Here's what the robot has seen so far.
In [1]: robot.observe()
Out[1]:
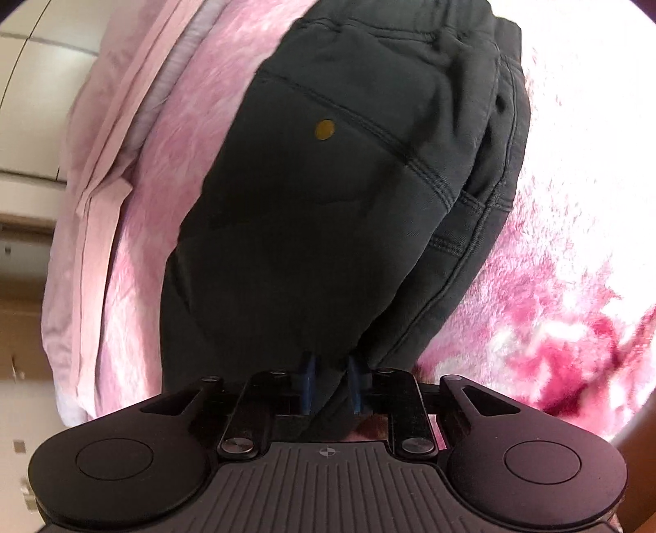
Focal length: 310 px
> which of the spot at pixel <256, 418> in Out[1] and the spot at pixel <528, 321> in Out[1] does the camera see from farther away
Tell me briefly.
The spot at pixel <528, 321> in Out[1] lies farther out.
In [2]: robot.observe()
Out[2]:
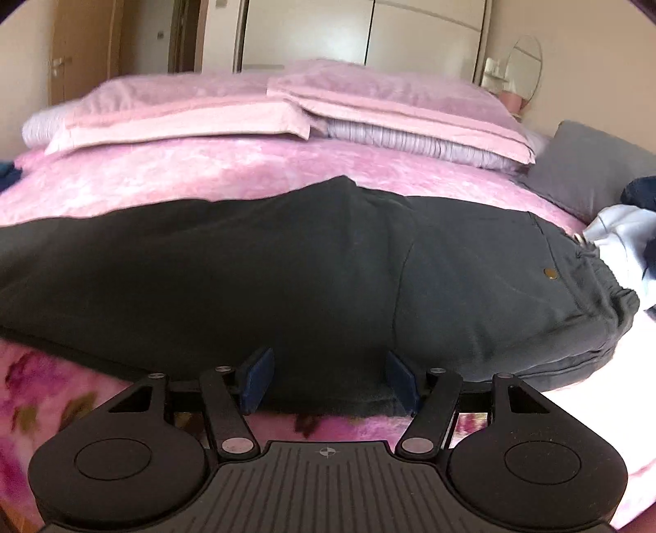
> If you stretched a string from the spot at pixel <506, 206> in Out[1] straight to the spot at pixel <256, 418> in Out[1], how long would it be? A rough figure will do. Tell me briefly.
About 6 inches.
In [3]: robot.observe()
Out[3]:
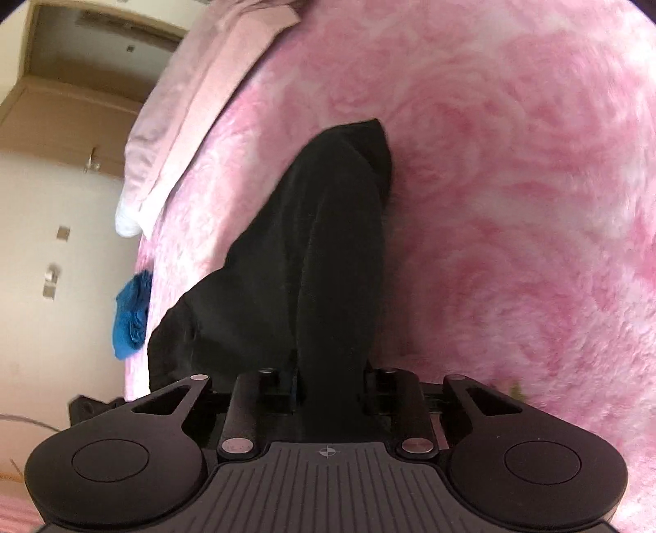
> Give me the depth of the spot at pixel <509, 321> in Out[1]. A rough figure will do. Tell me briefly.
Looks like 6 inches.
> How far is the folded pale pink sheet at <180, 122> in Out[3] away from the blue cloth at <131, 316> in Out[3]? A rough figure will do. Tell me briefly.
Just about 21 inches.
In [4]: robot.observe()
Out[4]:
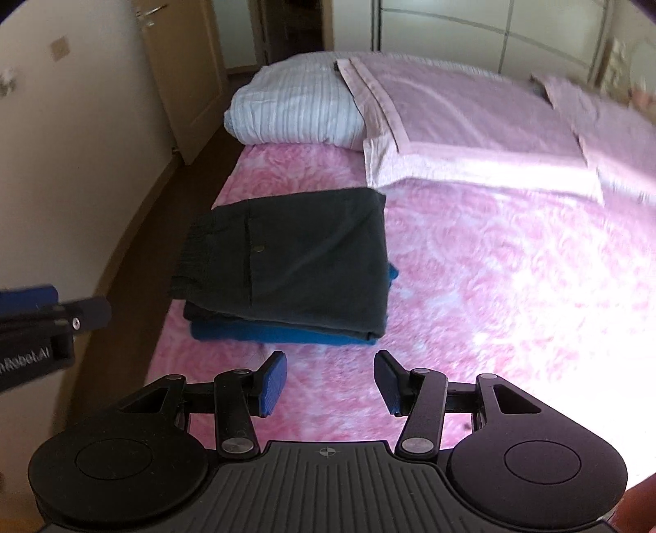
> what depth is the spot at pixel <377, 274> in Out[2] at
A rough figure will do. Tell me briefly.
It's 9 inches away.
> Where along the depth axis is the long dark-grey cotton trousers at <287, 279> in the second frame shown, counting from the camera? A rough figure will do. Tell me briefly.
Looks like 8 inches.
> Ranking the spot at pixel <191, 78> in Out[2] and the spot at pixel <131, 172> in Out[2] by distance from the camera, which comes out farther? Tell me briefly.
That would be the spot at pixel <191, 78> in Out[2].
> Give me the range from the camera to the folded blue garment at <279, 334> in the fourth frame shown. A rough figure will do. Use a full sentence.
The camera is 16 inches from the folded blue garment at <279, 334> in the fourth frame shown.
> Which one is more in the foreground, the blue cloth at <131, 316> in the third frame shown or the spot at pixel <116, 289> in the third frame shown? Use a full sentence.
The blue cloth at <131, 316> in the third frame shown sits closer.
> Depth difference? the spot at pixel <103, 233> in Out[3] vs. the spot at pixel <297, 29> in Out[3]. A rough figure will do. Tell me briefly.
Around 49 inches deeper.
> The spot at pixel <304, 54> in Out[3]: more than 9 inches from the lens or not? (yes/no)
yes
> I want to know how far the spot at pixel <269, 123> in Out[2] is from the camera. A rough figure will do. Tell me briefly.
Approximately 25 inches.
